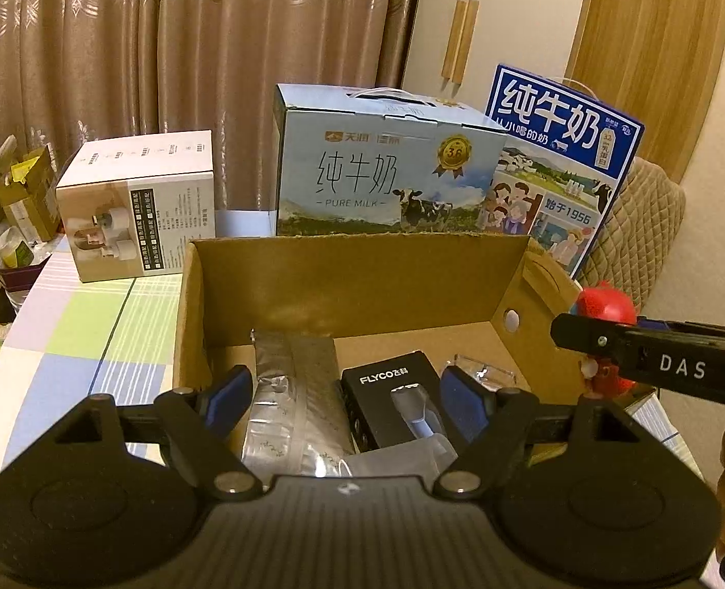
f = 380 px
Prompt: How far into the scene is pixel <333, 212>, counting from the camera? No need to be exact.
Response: About 44 centimeters.

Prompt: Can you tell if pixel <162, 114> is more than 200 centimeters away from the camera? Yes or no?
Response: No.

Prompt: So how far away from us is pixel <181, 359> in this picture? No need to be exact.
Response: About 20 centimeters.

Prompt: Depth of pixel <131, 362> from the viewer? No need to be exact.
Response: About 32 centimeters.

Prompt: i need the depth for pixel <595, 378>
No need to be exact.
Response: About 18 centimeters.

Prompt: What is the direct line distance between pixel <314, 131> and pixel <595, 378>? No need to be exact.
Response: About 33 centimeters.

